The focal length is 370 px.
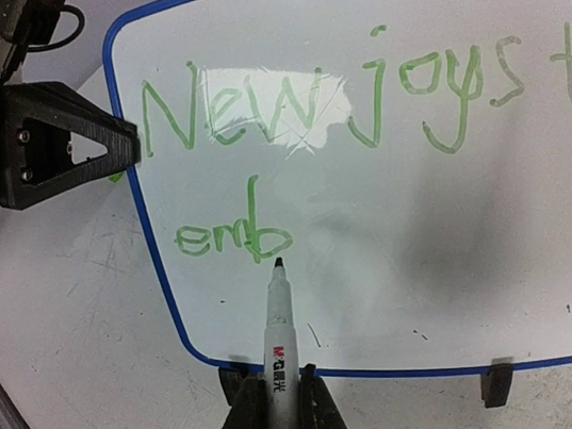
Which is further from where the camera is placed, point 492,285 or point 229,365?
point 229,365

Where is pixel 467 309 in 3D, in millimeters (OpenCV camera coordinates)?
(91, 48, 165)

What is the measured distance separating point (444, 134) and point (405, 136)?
0.017 metres

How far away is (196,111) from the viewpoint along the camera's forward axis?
159 mm

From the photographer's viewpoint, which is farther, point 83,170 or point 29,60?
point 29,60

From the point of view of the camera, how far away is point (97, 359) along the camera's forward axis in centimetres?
27.3

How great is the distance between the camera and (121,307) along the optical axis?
297 millimetres

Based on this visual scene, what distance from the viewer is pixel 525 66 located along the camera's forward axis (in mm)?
119

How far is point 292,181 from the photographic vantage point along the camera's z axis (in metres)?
0.161

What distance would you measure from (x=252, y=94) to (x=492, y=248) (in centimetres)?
12.8

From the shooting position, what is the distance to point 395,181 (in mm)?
151

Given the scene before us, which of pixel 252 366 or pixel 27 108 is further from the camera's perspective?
pixel 252 366

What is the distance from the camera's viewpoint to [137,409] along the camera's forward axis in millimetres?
241

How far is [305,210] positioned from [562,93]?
12.8 cm

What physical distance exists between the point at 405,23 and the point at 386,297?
125mm

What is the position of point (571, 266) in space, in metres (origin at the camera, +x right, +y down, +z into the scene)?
(0.143, 0.026, 0.144)

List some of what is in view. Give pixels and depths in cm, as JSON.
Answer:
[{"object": "green marker", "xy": [276, 346], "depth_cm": 10.1}]

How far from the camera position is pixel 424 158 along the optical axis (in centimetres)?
14.4
